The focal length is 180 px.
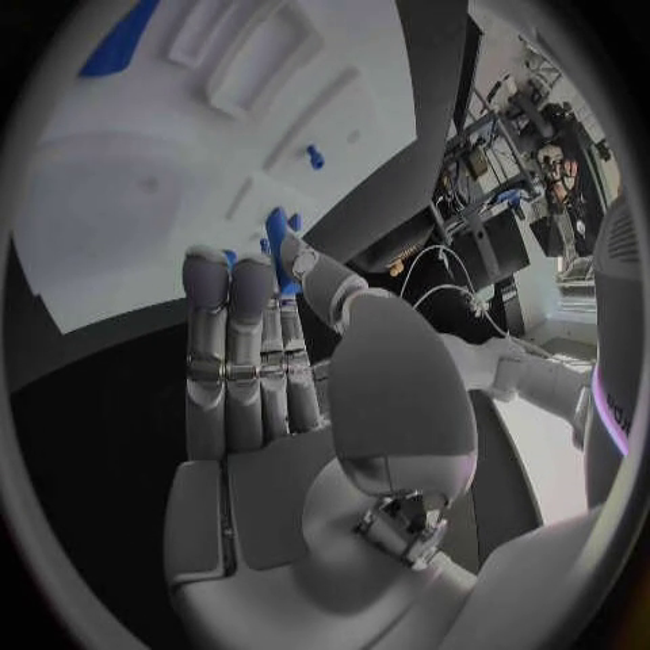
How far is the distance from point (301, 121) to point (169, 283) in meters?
0.240

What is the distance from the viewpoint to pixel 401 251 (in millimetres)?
1317

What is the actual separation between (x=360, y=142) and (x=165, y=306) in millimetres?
357

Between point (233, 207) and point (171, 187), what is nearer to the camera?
point (171, 187)

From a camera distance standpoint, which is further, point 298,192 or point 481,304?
point 481,304

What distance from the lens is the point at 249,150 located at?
125 millimetres

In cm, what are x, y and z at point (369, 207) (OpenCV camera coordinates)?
(11.0, -20.5, 36.3)

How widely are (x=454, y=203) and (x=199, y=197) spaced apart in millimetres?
1981

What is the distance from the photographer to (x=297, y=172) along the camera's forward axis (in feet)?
0.579

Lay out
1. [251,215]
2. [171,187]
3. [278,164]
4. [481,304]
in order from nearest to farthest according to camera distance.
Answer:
[171,187]
[278,164]
[251,215]
[481,304]

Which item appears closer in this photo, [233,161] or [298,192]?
[233,161]

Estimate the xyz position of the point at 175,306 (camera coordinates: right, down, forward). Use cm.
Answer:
(-26.2, -2.5, 27.1)

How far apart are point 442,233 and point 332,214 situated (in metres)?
0.961

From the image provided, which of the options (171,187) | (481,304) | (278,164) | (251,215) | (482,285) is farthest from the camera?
(481,304)

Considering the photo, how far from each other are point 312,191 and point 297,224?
43 millimetres

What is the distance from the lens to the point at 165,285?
206mm

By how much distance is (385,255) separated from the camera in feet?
4.395

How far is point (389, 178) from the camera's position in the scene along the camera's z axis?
0.903 ft

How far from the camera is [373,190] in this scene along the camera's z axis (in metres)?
0.295

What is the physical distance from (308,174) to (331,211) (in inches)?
4.99

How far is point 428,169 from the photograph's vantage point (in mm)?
296

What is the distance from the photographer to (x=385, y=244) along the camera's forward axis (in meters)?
1.305

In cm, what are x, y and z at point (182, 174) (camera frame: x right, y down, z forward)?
(-11.2, -9.8, 10.4)
